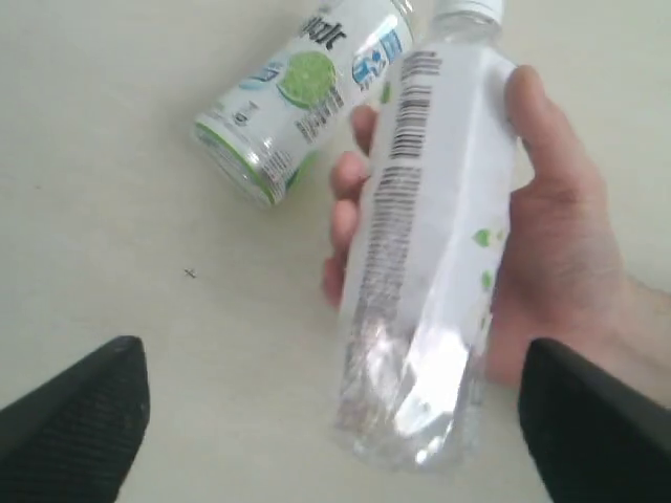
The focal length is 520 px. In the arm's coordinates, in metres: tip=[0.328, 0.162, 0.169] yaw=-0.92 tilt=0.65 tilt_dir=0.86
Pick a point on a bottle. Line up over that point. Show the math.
Bottle: pixel (430, 240)
Going straight down, the gripper lands at: (354, 372)
Gap right in the picture ≈ 0.026 m
Gap up in the picture ≈ 0.044 m
Picture right, in the arm's axes = (cos(yaw), sin(yaw)) = (cos(-0.92), sin(-0.92)) = (0.606, -0.796)
Picture up, in the arm's axes = (-sin(yaw), cos(yaw)) = (0.796, 0.606)
Move = gap right * picture right + gap up * picture up = 0.026 * (0.606, -0.796) + 0.044 * (0.796, 0.606) = (0.051, 0.006) m
Goal = tip + move = (0.328, 0.162) + (0.051, 0.006) = (0.379, 0.168) m
Length of the move = sqrt(0.051^2 + 0.006^2) = 0.051 m
Already lined up (within 0.02 m)? 0.051 >= 0.02, so no
